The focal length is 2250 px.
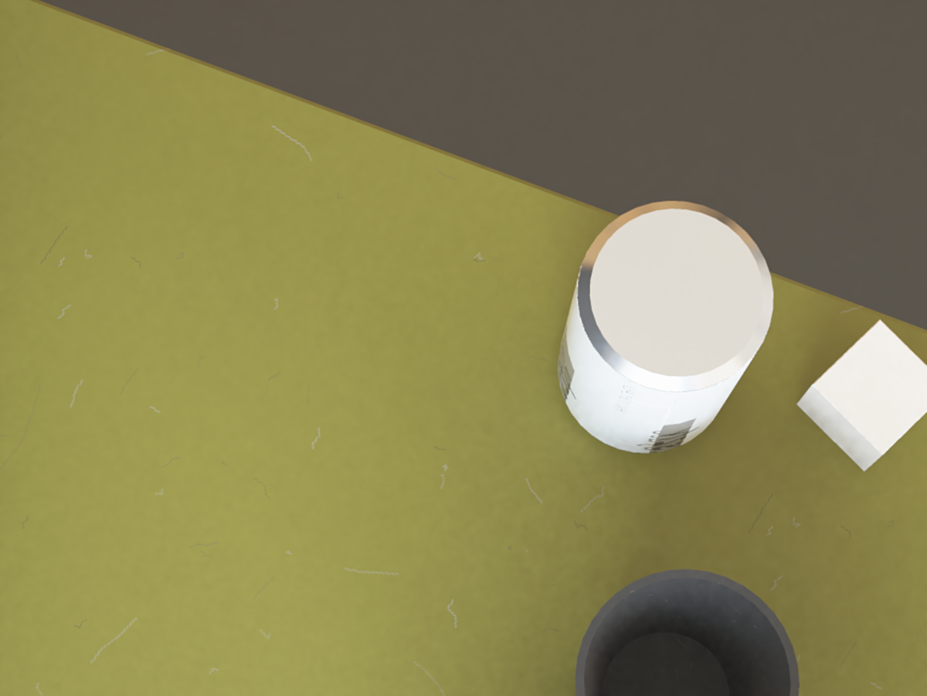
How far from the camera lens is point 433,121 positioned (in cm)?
164.3

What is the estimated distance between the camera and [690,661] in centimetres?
84.0

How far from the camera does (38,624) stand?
84.3 cm

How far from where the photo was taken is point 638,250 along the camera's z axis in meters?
0.75

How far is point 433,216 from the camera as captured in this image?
88.2 centimetres

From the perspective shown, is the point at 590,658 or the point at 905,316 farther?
the point at 905,316

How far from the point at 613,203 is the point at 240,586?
0.83 metres

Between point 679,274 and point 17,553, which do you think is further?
point 17,553

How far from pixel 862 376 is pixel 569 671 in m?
0.15

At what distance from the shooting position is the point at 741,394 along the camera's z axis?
0.87 meters

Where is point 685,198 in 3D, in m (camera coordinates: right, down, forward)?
(0.161, -0.109, 1.633)

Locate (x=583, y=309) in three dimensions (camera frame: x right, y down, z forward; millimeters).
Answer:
(40, -13, 751)

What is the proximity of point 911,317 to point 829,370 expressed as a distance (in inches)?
31.69

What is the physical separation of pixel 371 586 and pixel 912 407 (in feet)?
0.70

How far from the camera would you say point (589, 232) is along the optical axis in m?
0.88

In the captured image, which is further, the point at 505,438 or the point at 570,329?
the point at 505,438

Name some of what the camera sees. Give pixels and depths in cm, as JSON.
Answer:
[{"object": "block", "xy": [869, 395], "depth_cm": 83.1}]

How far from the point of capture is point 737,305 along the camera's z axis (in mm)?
749
